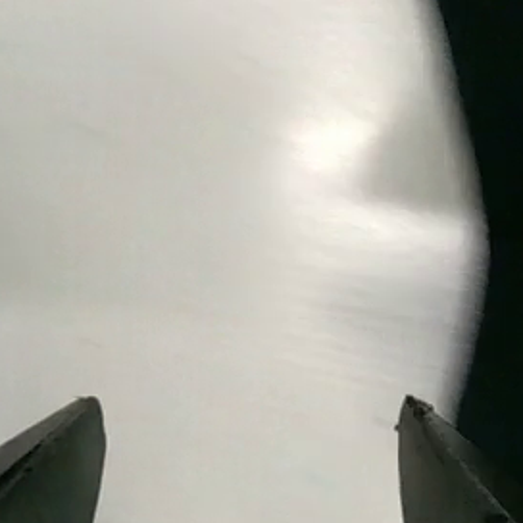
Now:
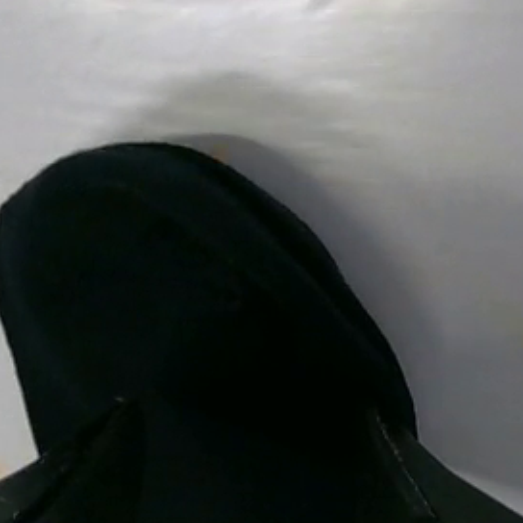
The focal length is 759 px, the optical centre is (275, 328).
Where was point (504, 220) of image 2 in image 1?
out of view
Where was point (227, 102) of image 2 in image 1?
out of view
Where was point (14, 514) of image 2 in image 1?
on the gripper
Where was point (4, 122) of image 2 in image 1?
out of view
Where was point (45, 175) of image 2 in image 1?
out of view
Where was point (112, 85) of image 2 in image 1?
out of view
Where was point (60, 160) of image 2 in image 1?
out of view
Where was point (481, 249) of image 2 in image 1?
out of view
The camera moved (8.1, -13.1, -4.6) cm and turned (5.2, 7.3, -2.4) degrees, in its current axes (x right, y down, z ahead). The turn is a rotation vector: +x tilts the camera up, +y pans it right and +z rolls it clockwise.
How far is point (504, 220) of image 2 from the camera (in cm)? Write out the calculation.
Match in image 1: out of view, so can't triangulate
Depth by eye ≈ 12.4 cm
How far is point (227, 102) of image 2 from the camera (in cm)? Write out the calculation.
Match in image 1: out of view, so can't triangulate
Depth by eye ≈ 13.3 cm
